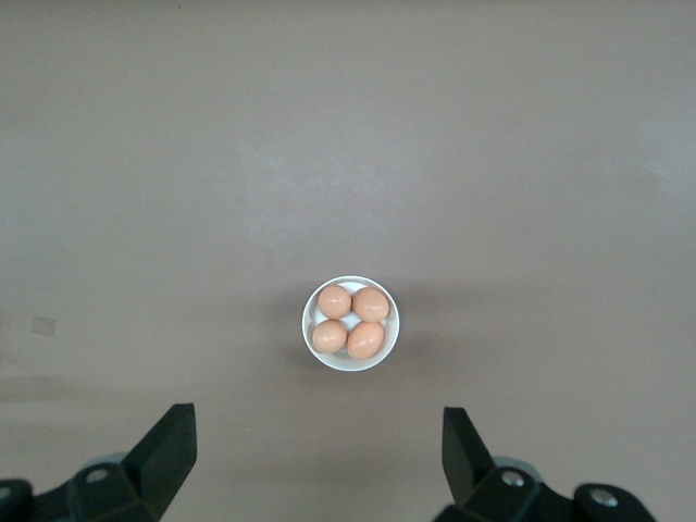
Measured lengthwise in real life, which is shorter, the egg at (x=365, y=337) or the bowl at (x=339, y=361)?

The egg

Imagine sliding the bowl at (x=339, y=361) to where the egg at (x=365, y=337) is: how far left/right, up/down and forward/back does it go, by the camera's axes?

32mm to the right, 32mm up, 12mm back

